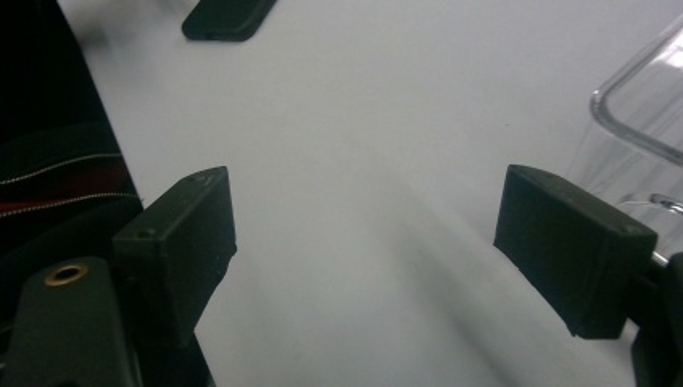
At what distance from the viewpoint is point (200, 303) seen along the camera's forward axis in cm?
8.0

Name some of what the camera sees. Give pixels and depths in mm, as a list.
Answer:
- black case [229,20]: 285 mm

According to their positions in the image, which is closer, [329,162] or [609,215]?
[609,215]

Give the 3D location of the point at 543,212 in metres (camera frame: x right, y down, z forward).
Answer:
(0.049, 0.005, 0.085)

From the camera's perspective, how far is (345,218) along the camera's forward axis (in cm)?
17.7

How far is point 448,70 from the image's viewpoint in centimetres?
20.5

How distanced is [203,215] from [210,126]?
17.7 centimetres

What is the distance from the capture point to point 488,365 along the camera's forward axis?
0.128m

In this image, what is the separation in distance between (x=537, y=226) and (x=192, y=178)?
0.091m

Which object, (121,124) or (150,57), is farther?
(150,57)

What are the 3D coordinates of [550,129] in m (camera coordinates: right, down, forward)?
(0.101, -0.030, 0.167)

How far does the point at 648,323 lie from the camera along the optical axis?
6.4 cm

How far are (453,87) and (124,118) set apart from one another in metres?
0.250

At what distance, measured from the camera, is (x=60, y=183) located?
0.242 metres

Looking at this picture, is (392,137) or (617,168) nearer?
(617,168)

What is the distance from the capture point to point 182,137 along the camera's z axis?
24.6cm

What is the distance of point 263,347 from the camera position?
0.514 feet

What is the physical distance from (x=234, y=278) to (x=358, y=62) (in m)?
0.155
